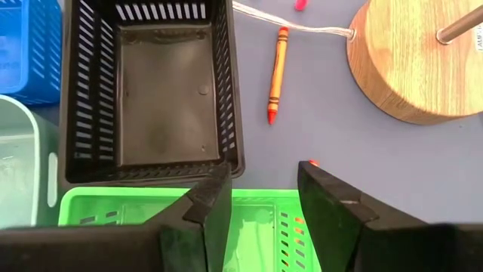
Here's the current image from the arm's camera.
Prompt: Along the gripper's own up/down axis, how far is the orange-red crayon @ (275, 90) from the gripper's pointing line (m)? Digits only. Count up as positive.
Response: +0.017

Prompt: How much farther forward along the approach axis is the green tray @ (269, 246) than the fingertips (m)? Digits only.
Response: 0.058

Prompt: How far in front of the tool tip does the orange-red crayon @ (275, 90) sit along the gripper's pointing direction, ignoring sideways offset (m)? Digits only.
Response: 0.121

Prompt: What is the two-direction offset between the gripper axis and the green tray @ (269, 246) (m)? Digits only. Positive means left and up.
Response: (-0.013, -0.098)

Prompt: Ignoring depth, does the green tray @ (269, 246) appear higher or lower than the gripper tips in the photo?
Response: lower

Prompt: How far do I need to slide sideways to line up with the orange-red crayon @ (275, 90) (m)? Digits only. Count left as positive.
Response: -0.021

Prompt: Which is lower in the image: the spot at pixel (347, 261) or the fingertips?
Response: the spot at pixel (347, 261)

